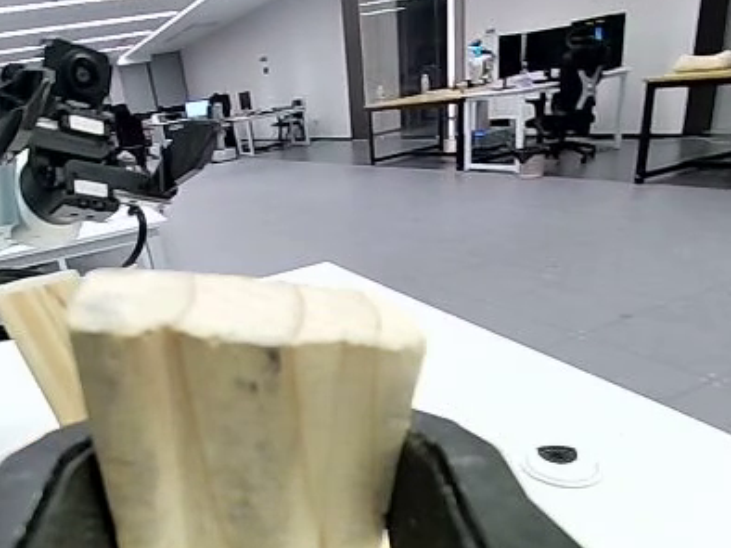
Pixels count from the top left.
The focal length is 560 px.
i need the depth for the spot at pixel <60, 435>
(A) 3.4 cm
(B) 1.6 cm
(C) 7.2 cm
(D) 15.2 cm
(C) 7.2 cm
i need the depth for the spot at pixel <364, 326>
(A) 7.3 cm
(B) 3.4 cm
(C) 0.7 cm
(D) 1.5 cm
(A) 7.3 cm
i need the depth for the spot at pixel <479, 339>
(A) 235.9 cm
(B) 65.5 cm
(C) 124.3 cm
(B) 65.5 cm
